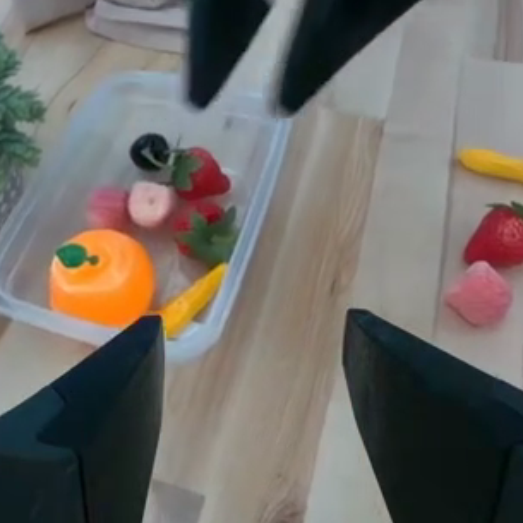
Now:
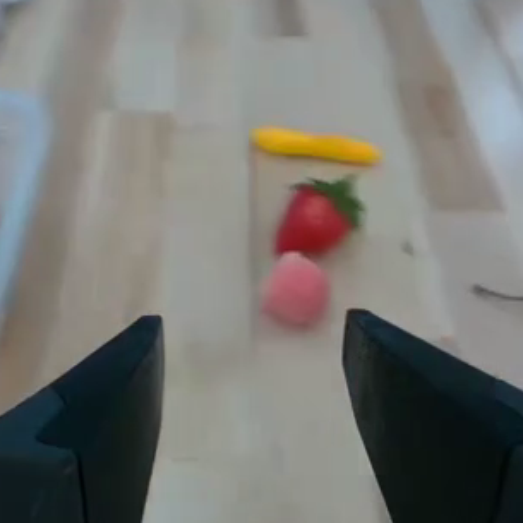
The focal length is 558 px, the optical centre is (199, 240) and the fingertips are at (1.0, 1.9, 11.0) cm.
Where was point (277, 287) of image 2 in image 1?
[465, 290]
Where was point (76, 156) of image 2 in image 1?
[301, 146]
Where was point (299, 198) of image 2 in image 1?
[495, 216]
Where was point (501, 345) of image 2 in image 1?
out of view
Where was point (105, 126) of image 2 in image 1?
[324, 122]
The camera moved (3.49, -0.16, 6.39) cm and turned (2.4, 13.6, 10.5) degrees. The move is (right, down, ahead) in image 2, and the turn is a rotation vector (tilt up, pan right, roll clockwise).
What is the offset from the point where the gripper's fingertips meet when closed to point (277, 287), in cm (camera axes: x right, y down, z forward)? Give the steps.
Match in image 1: (465, 290)
Lens distortion: small
With the camera's turn undone = (465, 290) rotated by (-2.4, -13.6, -10.5) degrees = (324, 275)
Parallax in x = 324 - 277 = 47 px
Pixels from centre = 324 - 199 = 125 px
Depth = (focal length × move right - pixels from centre × move ahead) / parallax = (558 × 3.49 - 125 × 6.39) / 47 = (1947.42 - 798.75) / 47 = 1148.67 / 47 = 24.4 cm
Right of the camera = (x - centre x) × depth / focal length = (277 - 199) × 24.4 / 558 = 3.4 cm
Down from the camera = (y - centre y) × depth / focal length = (287 - 240) × 24.4 / 558 = 2.1 cm
Offset = (right, down, depth) - fingertips = (3.4, 2.1, 24.4) - (1.0, 1.9, 11.0) = (2.4, 0.2, 13.4) cm
Between the fingers? no
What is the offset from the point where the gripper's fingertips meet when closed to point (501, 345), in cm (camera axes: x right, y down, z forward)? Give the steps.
Match in image 1: out of view, so can't triangulate
Estimated depth ≈ 24.1 cm
Right of the camera ≈ 13.2 cm
Down from the camera ≈ 4.6 cm
Offset = (right, down, depth) - fingertips = (13.2, 4.6, 24.1) - (1.0, 1.9, 11.0) = (12.2, 2.7, 13.1) cm
Between the fingers? no
